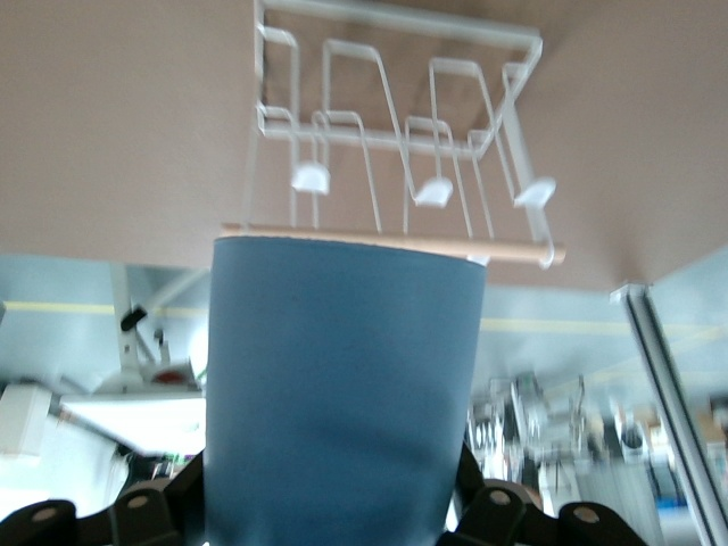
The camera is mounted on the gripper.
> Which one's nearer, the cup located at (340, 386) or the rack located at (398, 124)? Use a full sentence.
Comparing the cup located at (340, 386) with the rack located at (398, 124), the nearer to the camera is the cup.
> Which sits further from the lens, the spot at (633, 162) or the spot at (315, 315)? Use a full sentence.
Between the spot at (315, 315) and the spot at (633, 162), the more distant from the lens is the spot at (633, 162).
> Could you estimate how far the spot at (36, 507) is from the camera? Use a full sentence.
The camera is separated from the spot at (36, 507) by 4 in.
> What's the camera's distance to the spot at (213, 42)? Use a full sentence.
From the viewpoint of this photo, the spot at (213, 42) is 14 in away.
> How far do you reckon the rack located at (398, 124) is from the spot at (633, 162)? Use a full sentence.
The straight-line distance between the rack located at (398, 124) and the spot at (633, 162) is 11 in.
